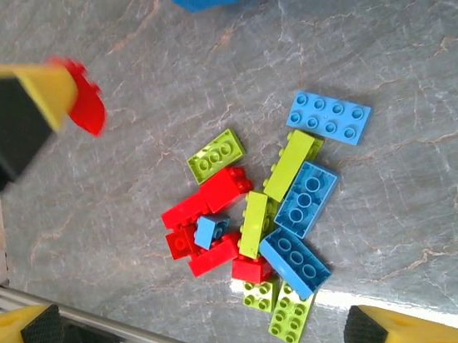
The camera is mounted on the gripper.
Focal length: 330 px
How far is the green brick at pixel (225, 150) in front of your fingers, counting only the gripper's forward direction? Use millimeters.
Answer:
266 mm.
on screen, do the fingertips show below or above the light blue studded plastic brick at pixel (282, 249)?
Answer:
Below.
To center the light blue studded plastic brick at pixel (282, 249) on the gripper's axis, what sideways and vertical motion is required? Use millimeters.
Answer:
Right: 75 mm, then down: 104 mm.
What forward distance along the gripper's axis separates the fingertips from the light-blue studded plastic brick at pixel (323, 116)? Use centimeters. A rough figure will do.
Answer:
21 cm.
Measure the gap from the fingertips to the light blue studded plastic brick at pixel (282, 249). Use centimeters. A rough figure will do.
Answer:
22 cm.
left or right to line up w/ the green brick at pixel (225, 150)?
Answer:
Right.
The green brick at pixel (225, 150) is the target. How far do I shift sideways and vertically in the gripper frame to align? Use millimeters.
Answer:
Right: 25 mm, then down: 35 mm.
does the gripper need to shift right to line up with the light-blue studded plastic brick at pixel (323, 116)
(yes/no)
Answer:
Yes.
